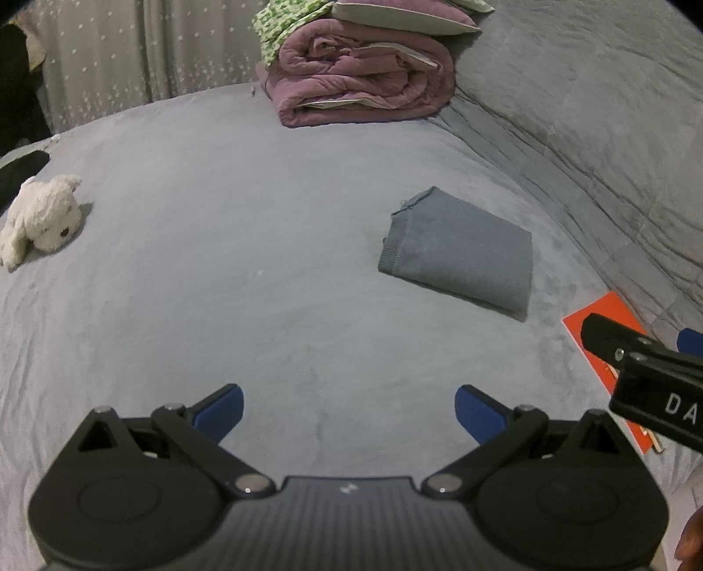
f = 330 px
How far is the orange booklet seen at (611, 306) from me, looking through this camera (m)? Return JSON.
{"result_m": 0.393}
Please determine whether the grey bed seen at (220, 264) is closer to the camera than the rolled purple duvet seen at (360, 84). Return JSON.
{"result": true}
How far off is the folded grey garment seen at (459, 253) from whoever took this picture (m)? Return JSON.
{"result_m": 0.391}
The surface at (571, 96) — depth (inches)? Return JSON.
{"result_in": 17.5}
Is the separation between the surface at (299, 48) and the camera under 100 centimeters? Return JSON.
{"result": true}
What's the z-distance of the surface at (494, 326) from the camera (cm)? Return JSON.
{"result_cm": 37.0}
